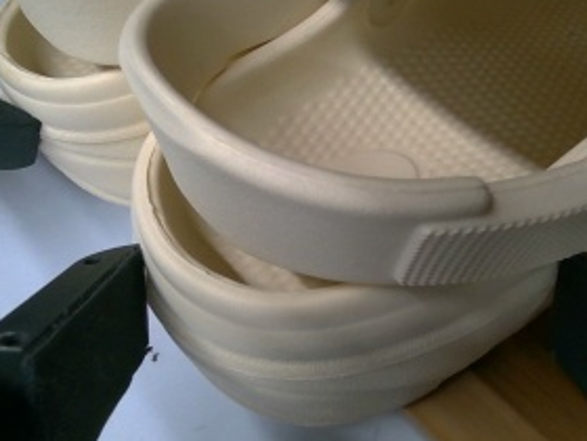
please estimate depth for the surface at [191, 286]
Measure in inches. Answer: 3.0
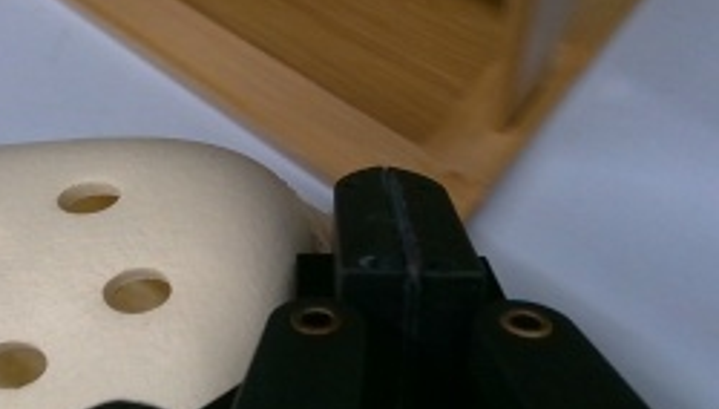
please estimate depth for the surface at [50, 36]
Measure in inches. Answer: 7.8
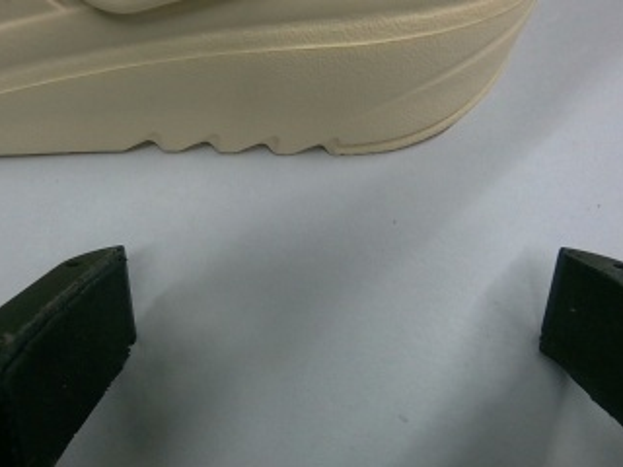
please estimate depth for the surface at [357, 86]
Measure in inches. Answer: 4.0
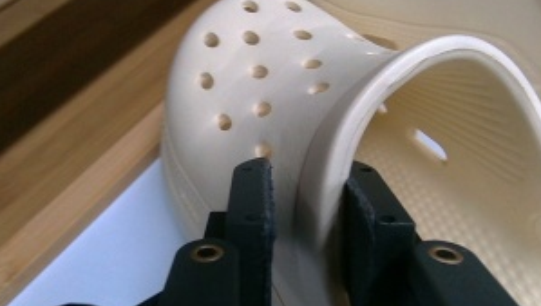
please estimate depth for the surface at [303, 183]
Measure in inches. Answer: 3.8
